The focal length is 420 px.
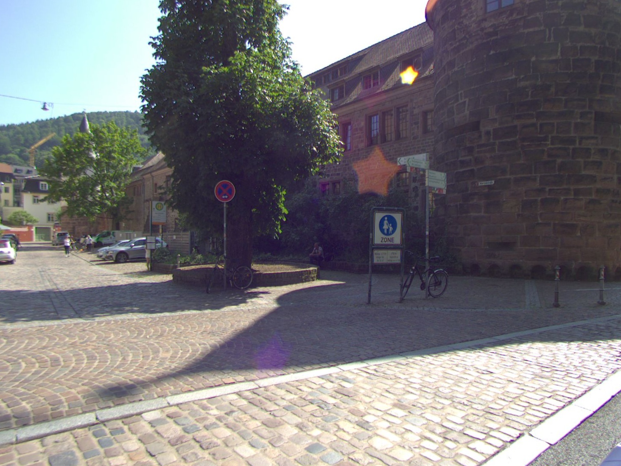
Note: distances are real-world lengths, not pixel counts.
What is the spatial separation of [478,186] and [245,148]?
932 centimetres

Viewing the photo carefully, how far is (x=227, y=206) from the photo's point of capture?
45.7 ft

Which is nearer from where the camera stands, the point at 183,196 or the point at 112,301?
the point at 112,301

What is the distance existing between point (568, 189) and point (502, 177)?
6.90 feet

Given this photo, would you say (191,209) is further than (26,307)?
Yes

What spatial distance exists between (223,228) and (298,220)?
7347mm

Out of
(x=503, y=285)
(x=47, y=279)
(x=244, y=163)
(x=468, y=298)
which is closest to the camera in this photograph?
(x=468, y=298)

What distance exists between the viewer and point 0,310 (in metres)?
8.06

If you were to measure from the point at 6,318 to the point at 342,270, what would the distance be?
1290cm

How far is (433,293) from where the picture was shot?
416 inches

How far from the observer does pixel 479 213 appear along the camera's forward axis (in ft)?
55.6

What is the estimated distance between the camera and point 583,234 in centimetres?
1494

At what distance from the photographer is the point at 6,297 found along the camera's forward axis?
10.3m

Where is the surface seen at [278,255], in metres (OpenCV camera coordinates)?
(-1.65, 1.10, 21.44)

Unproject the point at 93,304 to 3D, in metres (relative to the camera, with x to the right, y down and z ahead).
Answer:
(-4.81, 1.52, 9.09)

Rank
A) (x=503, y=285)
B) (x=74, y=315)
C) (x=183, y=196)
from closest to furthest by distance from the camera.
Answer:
(x=74, y=315) < (x=503, y=285) < (x=183, y=196)

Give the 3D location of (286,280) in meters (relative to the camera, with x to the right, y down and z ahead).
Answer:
(-0.80, 1.46, 13.46)

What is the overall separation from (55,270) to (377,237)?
1999 centimetres

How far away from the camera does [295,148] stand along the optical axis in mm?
12225

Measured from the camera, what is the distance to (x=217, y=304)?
910 centimetres

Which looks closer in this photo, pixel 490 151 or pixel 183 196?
pixel 183 196

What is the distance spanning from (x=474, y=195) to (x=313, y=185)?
13352 millimetres

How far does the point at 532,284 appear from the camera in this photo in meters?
13.7
